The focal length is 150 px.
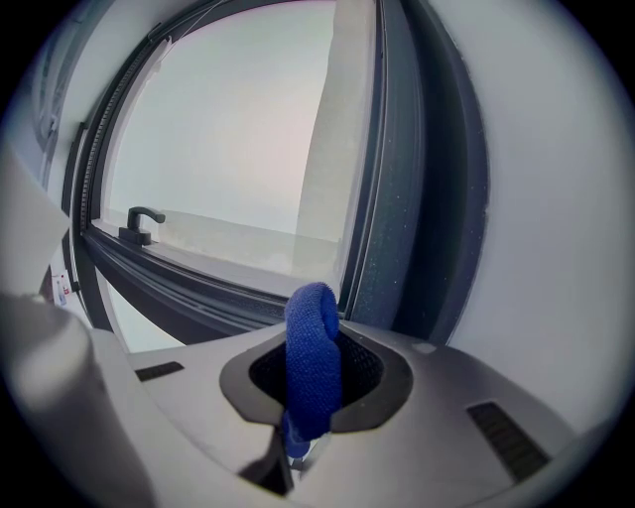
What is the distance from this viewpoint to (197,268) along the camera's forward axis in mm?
150

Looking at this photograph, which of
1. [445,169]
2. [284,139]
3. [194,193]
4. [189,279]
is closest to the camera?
[445,169]

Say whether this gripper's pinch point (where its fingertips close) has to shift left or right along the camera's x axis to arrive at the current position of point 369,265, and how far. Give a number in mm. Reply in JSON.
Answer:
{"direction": "right", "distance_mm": 37}

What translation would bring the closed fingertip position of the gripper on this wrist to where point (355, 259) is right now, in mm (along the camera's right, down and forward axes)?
(36, -45, 12)

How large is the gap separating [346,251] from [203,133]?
26.8 centimetres

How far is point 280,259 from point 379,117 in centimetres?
17.2

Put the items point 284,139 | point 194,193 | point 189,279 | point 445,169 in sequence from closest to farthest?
point 445,169 < point 189,279 < point 284,139 < point 194,193

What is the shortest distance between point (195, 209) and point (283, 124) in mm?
167

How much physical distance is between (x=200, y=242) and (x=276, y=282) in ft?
0.45

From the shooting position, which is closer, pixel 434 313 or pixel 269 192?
pixel 434 313

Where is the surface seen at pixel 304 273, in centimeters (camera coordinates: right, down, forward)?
(-1.9, 2.8, 17.2)

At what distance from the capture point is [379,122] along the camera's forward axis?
9.3cm

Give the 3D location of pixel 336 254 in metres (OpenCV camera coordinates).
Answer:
(0.019, 0.006, 0.166)

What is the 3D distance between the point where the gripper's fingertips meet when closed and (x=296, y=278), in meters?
0.07

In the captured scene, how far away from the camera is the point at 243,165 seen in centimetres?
16.1

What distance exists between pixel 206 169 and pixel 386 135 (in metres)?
0.22

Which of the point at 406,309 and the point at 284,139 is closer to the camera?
the point at 406,309

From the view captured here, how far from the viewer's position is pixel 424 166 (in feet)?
0.24

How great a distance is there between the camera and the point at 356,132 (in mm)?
141

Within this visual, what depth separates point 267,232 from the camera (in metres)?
0.17

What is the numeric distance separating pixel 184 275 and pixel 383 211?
7.91 inches

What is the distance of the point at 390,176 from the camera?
80 millimetres

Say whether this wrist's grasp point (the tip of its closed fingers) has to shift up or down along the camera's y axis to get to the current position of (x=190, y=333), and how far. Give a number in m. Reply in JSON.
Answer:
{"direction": "down", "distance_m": 0.038}

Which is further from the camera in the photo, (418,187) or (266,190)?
(266,190)

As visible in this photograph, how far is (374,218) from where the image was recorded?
0.08 m

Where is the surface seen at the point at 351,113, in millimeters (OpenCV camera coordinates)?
(35, -152, 132)

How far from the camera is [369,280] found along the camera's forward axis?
0.289ft
